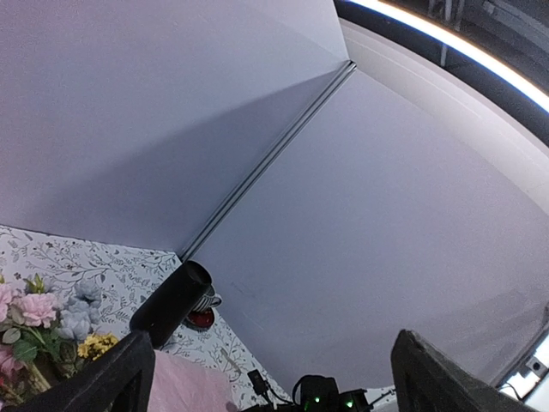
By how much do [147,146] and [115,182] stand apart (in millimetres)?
118

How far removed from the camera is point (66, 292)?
0.489m

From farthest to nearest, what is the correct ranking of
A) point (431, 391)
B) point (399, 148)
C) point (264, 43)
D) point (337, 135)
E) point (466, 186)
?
point (337, 135)
point (399, 148)
point (466, 186)
point (264, 43)
point (431, 391)

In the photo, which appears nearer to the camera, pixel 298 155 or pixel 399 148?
pixel 399 148

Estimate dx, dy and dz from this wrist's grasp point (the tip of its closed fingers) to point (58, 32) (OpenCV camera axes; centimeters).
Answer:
(-34.7, -32.8, 23.8)

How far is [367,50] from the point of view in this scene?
2255mm

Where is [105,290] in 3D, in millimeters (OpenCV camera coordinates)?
(-390, 207, 590)

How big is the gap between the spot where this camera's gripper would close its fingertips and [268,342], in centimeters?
86.7

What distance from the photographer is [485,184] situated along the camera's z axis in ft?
2.314

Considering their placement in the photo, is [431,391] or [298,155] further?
[298,155]

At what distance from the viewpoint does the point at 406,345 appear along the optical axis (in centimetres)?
8.3

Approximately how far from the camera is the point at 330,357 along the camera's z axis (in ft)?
2.565

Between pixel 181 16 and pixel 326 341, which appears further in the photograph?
pixel 326 341

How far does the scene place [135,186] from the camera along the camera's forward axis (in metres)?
0.688

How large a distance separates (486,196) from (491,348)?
17.38 inches

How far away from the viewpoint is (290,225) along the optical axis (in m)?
0.924

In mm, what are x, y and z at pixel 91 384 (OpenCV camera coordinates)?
(-47, 47, 56)

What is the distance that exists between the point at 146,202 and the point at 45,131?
35.9cm

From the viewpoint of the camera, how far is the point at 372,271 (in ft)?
2.605

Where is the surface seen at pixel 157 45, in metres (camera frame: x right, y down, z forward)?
(-0.222, -0.302, 0.481)

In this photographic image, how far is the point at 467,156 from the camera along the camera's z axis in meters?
0.743

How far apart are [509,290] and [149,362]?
0.909 m

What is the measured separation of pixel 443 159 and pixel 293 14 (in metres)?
0.594

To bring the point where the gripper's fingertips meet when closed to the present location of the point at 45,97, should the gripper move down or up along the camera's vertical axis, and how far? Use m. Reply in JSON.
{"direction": "up", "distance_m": 0.237}

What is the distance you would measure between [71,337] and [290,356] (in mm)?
665

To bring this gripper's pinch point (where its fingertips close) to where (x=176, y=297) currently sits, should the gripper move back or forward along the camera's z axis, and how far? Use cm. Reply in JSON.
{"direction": "forward", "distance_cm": 43.9}

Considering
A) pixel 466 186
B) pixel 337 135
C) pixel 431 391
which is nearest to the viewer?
pixel 431 391
